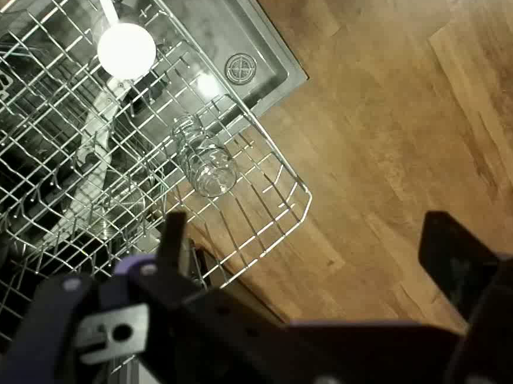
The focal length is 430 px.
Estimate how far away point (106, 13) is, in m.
0.580
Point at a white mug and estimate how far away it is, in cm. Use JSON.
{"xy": [125, 41], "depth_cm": 60.1}
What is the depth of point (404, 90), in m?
1.533
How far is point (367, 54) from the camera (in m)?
1.442
